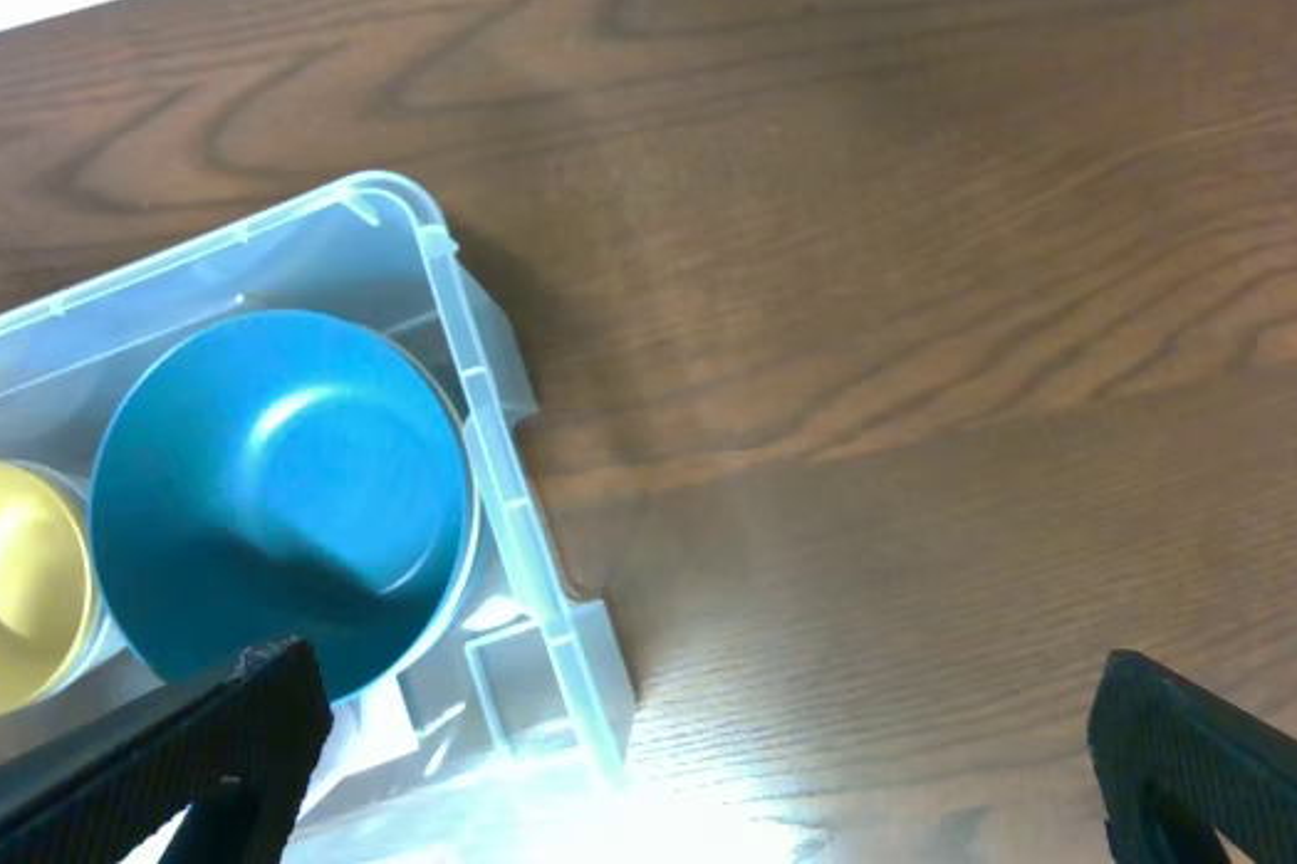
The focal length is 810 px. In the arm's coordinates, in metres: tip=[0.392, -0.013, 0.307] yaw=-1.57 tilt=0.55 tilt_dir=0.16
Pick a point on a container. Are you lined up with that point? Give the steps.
Container: pixel (518, 686)
Spot straight below the gripper: (758, 554)
Error right in the picture ≈ -0.123 m
Error up in the picture ≈ -0.068 m
Picture right, in the arm's axes = (cos(yaw), sin(yaw)) = (cos(-1.57), sin(-1.57)) = (0.001, -1.000)
Picture up, in the arm's axes = (-sin(yaw), cos(yaw)) = (1.000, 0.001)
Move = error right · picture right + error up · picture up = -0.123 · (0.001, -1.000) + (-0.068) · (1.000, 0.001) = (-0.068, 0.123) m
Goal = tip + move = (0.392, -0.013) + (-0.068, 0.123) = (0.324, 0.110) m
Length of the move = √((-0.068)² + 0.123²) = 0.141 m
Lined up (within 0.02 m)? 0.141 ≥ 0.02, so no
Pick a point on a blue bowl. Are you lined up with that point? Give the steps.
Blue bowl: pixel (283, 508)
Spot straight below the gripper: (758, 554)
Error right in the picture ≈ -0.233 m
Error up in the picture ≈ 0.022 m
Picture right, in the arm's axes = (cos(yaw), sin(yaw)) = (cos(-1.57), sin(-1.57)) = (0.001, -1.000)
Picture up, in the arm's axes = (-sin(yaw), cos(yaw)) = (1.000, 0.001)
Move = error right · picture right + error up · picture up = -0.233 · (0.001, -1.000) + 0.022 · (1.000, 0.001) = (0.022, 0.233) m
Goal = tip + move = (0.392, -0.013) + (0.022, 0.233) = (0.414, 0.220) m
Length of the move = √(0.022² + 0.233²) = 0.234 m
Lined up (within 0.02 m)? 0.234 ≥ 0.02, so no
